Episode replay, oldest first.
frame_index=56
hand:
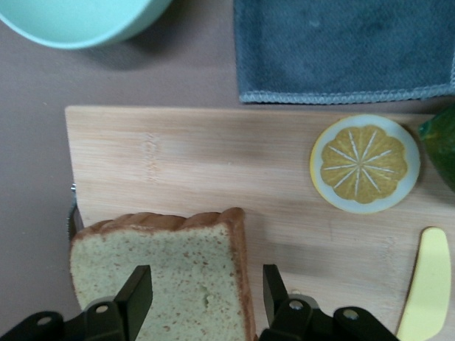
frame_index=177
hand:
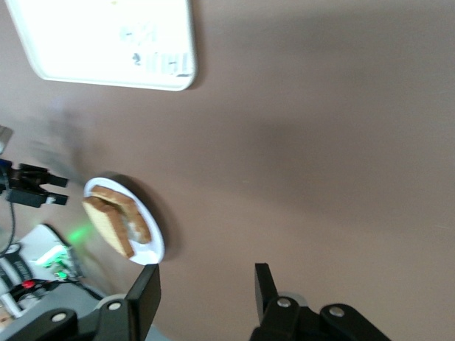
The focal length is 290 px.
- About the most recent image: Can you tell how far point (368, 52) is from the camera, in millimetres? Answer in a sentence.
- The camera is 262 millimeters from point (368, 52).
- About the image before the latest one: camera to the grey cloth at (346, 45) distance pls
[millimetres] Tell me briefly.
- Roughly 161 millimeters.
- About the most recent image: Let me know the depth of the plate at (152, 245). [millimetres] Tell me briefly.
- Close to 591 millimeters.
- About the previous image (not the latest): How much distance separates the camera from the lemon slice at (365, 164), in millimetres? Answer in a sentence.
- Its depth is about 164 millimeters.
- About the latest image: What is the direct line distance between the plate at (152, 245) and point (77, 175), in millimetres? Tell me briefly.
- Roughly 259 millimeters in a straight line.
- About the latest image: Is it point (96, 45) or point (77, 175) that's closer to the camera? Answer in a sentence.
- It's point (96, 45).
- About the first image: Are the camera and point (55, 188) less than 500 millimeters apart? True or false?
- true
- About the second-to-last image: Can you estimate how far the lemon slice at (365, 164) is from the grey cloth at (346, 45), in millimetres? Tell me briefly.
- 69 millimeters
